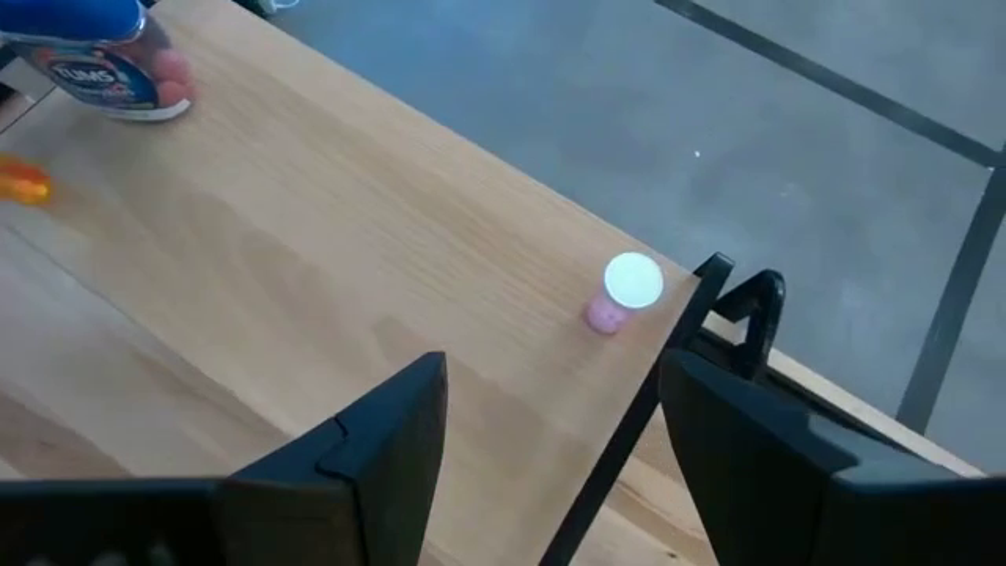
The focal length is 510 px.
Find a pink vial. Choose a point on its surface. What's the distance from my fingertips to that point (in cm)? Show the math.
Where the fingertips would meet: pixel (563, 371), depth ≈ 10.9 cm
Pink vial: pixel (631, 291), depth ≈ 22.7 cm
Ahead = object depth − fingertip depth = 22.7 − 10.9 = 11.8 cm
Right of the fingertips ≈ 4.2 cm
Down from the fingertips ≈ -1.5 cm
Total distance = √(ahead² + right² + down²) = √(11.8² + 4.2² + (-1.5)²) = 12.6 cm
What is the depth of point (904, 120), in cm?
155.2
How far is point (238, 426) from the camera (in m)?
0.401
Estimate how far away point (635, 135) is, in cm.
149.1
